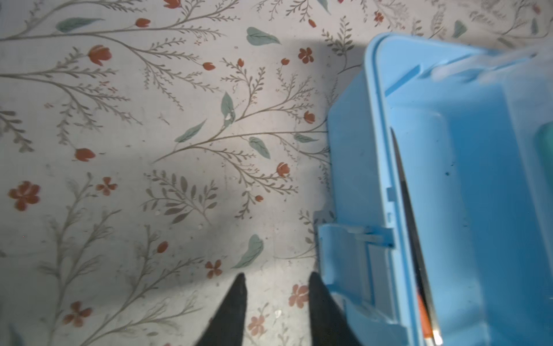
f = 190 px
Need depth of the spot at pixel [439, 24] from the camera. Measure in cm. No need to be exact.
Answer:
The distance between the lens and the spot at pixel [439, 24] is 24 cm.
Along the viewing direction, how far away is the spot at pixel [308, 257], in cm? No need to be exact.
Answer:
The camera is separated from the spot at pixel [308, 257] by 16 cm.
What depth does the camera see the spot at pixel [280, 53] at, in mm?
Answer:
The spot at pixel [280, 53] has a depth from the camera of 184 mm.
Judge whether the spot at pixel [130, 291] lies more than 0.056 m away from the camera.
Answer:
Yes.
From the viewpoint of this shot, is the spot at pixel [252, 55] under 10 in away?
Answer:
Yes.
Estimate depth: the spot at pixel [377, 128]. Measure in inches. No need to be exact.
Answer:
Measured from the camera, the spot at pixel [377, 128] is 4 in away.
